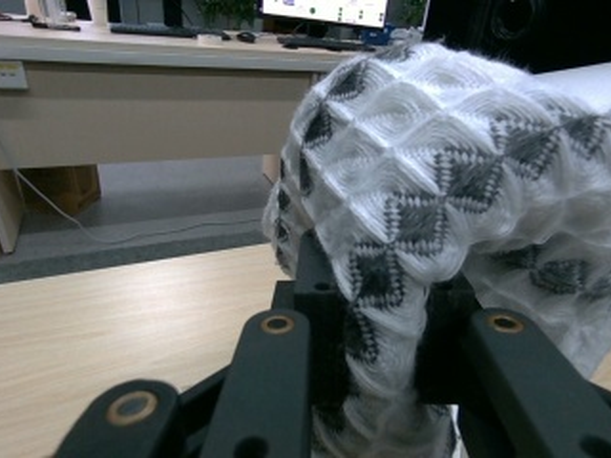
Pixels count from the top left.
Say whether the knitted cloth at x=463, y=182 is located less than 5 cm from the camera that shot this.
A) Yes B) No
B) No
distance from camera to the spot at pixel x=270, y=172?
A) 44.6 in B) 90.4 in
B) 90.4 in
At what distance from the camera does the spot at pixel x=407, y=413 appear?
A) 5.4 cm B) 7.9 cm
B) 7.9 cm
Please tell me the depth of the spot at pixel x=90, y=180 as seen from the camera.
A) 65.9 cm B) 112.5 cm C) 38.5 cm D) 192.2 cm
D) 192.2 cm
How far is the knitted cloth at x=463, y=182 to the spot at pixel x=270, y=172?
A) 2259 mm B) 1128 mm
A) 2259 mm
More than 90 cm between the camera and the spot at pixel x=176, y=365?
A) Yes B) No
B) No
